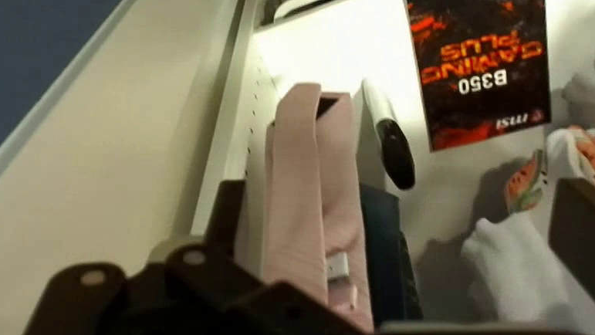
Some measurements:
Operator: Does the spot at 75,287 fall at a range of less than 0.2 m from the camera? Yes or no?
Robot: Yes
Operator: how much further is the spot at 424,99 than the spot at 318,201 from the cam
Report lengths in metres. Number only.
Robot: 0.346
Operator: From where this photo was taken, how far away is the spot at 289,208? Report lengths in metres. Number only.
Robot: 0.336
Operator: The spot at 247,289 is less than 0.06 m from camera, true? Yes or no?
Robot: No
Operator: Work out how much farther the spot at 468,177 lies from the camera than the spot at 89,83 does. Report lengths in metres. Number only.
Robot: 0.434
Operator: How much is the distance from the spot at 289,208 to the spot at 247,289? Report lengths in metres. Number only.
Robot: 0.233
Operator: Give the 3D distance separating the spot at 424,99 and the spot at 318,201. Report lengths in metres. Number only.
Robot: 0.387
